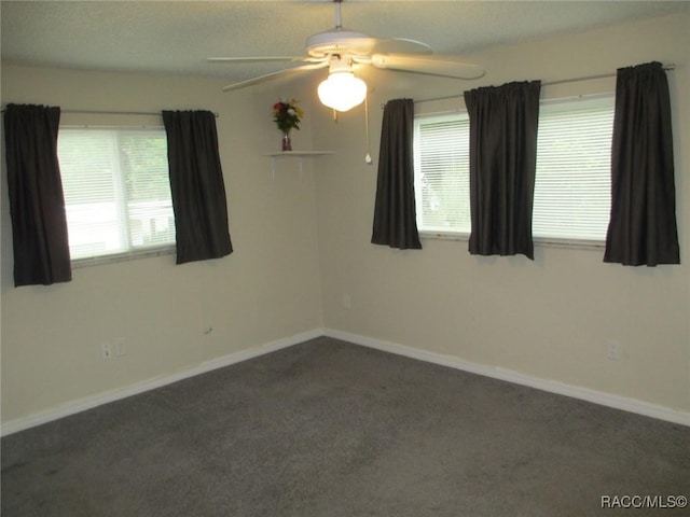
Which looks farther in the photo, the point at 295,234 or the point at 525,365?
the point at 295,234

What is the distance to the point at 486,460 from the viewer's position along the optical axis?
9.72ft

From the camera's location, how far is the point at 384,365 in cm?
444

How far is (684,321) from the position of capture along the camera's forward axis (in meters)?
3.18

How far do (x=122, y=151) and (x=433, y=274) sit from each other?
2580 millimetres

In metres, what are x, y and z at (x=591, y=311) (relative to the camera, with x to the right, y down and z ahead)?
(1.64, 0.36, 3.53)

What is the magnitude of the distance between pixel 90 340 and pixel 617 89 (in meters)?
3.90

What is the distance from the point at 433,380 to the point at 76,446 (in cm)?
250

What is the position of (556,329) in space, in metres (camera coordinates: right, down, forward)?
(1.48, 0.49, 3.71)

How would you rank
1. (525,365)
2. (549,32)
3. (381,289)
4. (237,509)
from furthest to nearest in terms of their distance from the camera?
(381,289), (525,365), (549,32), (237,509)

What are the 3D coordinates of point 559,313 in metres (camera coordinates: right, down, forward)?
(1.49, 0.39, 3.68)

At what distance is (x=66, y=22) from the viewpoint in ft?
8.50

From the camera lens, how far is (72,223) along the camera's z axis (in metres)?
3.73

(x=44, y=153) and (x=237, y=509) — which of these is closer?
(x=237, y=509)

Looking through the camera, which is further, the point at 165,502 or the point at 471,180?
the point at 471,180

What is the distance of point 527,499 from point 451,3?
2463mm

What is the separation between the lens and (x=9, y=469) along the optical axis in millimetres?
3115

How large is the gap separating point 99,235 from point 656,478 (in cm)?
381

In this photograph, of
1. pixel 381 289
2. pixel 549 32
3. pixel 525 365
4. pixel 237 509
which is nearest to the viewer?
pixel 237 509

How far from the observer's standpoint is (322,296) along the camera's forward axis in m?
5.27

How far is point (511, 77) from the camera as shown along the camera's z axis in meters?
3.64

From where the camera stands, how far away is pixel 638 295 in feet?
10.9

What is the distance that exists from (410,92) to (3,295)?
3.25m
